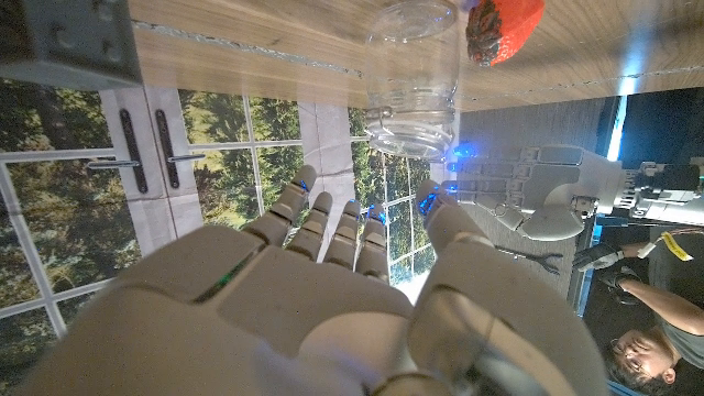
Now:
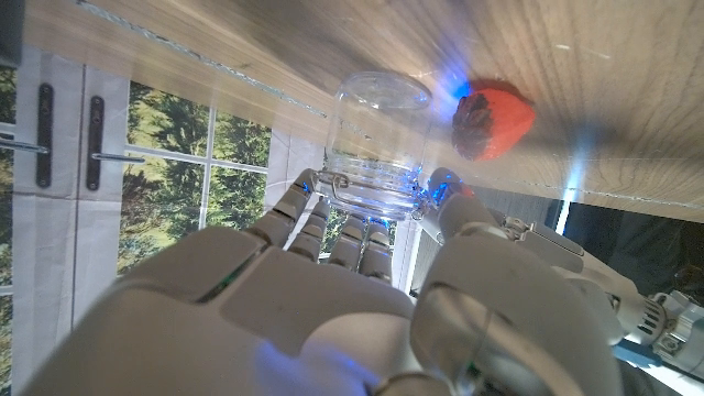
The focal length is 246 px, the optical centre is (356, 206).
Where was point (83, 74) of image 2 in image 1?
[144, 93]
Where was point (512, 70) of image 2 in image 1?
out of view
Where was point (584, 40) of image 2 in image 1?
out of view
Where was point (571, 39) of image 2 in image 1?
out of view
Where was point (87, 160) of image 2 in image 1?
[166, 164]
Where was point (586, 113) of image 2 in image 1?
out of view
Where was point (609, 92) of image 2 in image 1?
out of view
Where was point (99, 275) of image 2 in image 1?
hidden
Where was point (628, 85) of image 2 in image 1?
out of view
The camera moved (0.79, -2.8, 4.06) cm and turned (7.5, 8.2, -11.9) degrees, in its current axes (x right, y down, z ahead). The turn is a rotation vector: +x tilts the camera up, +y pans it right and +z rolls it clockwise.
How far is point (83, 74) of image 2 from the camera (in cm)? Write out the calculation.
Match in image 1: (144, 93)
Lens distortion: small, but non-square pixels can throw off triangulation
Depth by eye ≈ 34.4 cm
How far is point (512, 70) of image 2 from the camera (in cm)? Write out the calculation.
Match in image 1: out of view, so can't triangulate
Depth by eye ≈ 10.9 cm
